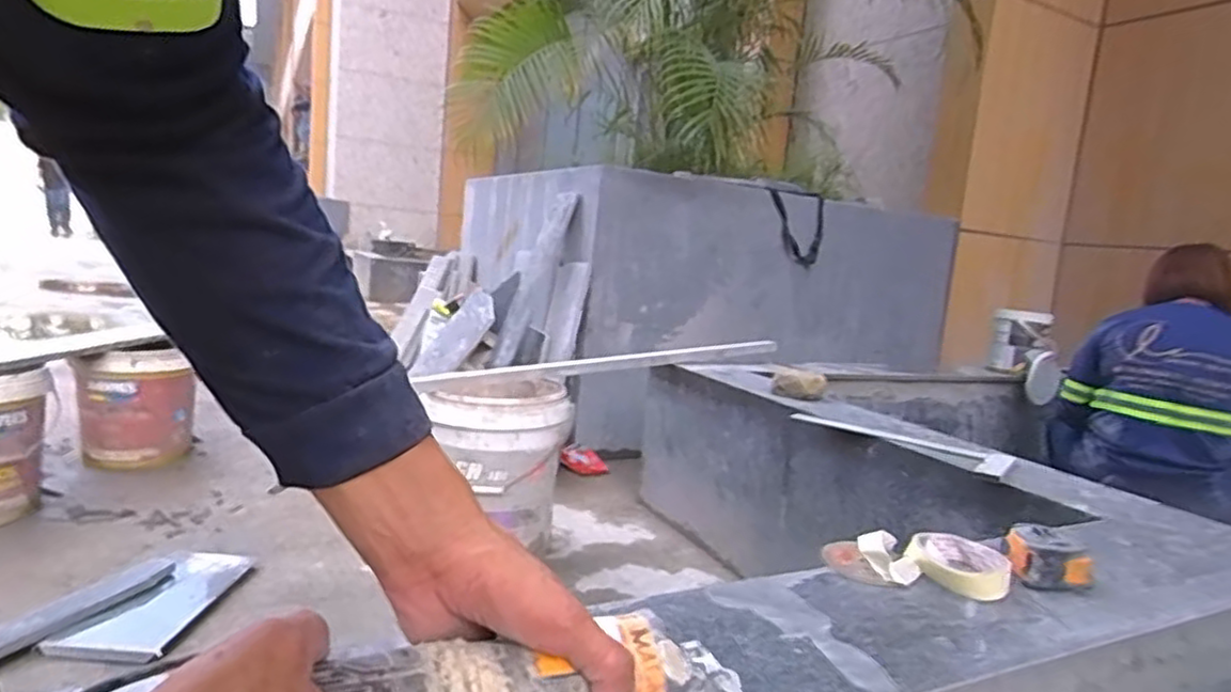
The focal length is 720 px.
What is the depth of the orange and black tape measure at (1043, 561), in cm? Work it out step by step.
Edge pixels: (1006, 557), (1091, 557)
Physical size ≈ 8.1 cm
Apparent size = 1091 - 1006 = 85 px
Distance from the camera = focal length · physical size / apparent size = 720 · 8.1 / 85 = 68.6 cm
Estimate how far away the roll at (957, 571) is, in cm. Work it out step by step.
Edge pixels: (908, 544), (1011, 586)
Physical size ≈ 10.7 cm
Apparent size = √((1011 - 908)² + (586 - 544)²) = 111 px
Distance from the camera = focal length · physical size / apparent size = 720 · 10.7 / 111 = 69.4 cm
